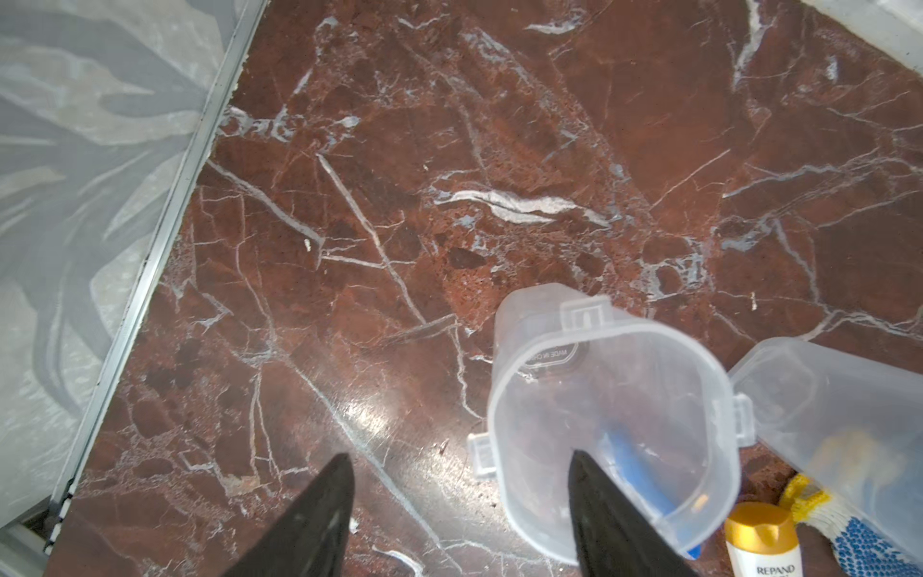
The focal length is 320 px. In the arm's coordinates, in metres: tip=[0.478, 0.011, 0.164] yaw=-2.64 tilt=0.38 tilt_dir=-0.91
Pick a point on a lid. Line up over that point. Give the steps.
Lid: at (757, 525)
Where the gripper would land: (471, 337)
Offset right in the picture ≈ 0.200 m
Offset up in the picture ≈ -0.118 m
Picture right, in the arm's axes = (cos(yaw), sin(yaw)) = (cos(-2.64), sin(-2.64)) = (-0.877, -0.481)
Picture up, in the arm's axes = (-sin(yaw), cos(yaw)) = (0.481, -0.877)
Move = offset right * picture right + offset up * picture up = 0.200 * (-0.877, -0.481) + (-0.118) * (0.481, -0.877) = (-0.232, 0.007) m
Goal = tip + move = (0.478, 0.011) + (-0.232, 0.007) = (0.246, 0.018) m
Distance to move = sqrt((-0.232)^2 + 0.007^2) = 0.232 m
Already lined up (within 0.02 m)? 0.232 >= 0.02, so no
